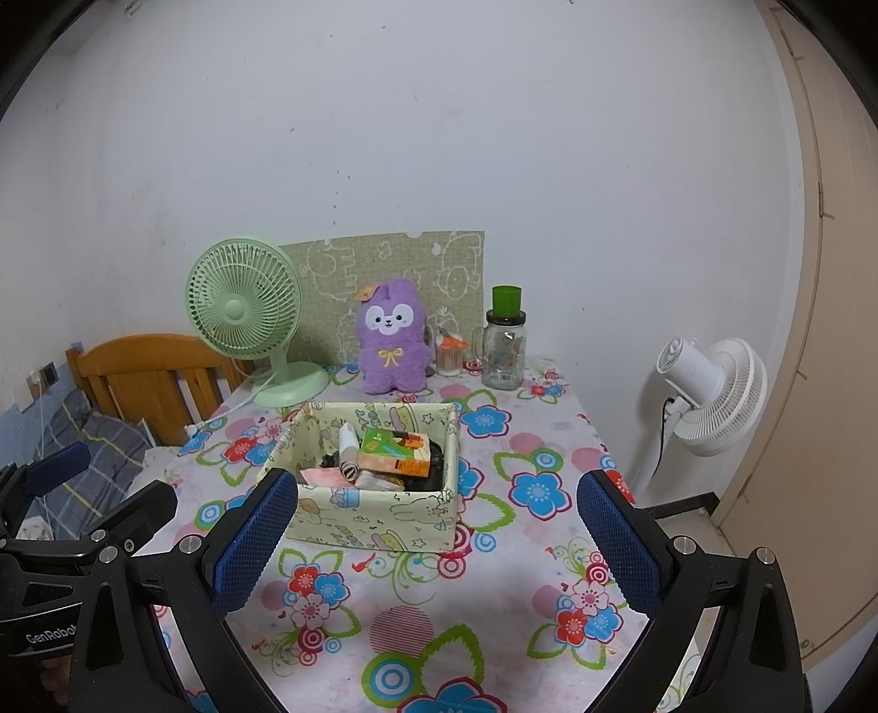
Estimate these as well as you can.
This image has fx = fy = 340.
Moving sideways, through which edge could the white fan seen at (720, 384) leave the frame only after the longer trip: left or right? left
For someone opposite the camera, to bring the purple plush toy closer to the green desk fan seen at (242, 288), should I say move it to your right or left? right
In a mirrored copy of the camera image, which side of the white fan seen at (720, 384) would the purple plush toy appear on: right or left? right
